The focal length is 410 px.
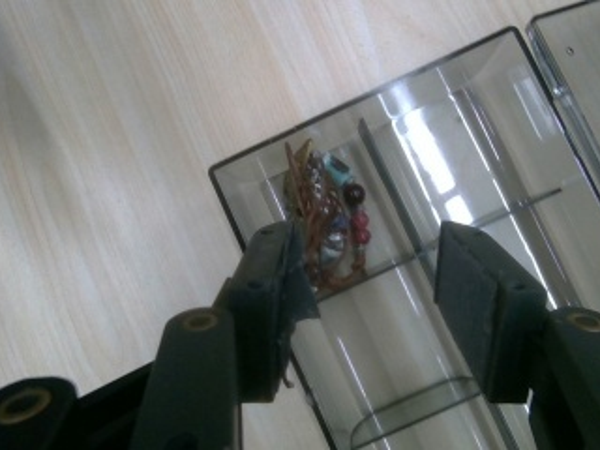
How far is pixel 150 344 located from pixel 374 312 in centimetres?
10.6

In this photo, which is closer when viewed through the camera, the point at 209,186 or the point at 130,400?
the point at 130,400

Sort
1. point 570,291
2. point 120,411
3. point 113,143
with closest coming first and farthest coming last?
point 120,411 → point 570,291 → point 113,143

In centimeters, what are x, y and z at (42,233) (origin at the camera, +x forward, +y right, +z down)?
(20.7, -12.5, 0.4)

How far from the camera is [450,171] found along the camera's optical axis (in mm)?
180

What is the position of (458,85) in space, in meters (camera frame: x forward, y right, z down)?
(0.179, 0.072, -0.063)

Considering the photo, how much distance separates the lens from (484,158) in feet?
0.584

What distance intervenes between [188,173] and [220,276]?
51mm

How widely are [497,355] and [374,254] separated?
0.113 meters

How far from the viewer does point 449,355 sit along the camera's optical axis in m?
0.177

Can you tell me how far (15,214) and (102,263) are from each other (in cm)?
5.1

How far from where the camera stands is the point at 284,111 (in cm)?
19.3

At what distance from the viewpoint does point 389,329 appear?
18.1cm

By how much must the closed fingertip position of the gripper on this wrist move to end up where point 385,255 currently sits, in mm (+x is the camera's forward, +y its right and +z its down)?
(71, 22, 8)

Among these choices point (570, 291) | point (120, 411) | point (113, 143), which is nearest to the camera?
point (120, 411)

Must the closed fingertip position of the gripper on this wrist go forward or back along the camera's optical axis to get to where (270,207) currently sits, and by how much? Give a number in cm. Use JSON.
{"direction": "forward", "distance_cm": 7.9}

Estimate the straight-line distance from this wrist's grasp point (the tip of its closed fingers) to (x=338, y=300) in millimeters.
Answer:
78

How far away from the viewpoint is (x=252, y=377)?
0.075m

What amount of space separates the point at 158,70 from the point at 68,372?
0.496ft

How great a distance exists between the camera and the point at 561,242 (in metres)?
0.171

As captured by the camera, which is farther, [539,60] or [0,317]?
[0,317]

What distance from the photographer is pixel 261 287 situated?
7.4 cm

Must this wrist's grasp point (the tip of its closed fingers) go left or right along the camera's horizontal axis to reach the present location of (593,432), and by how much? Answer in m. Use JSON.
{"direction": "right", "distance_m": 0.019}

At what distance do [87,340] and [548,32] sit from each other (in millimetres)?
258

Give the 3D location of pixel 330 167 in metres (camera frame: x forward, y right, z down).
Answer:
(0.172, 0.013, -0.024)

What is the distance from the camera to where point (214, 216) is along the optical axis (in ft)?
0.641
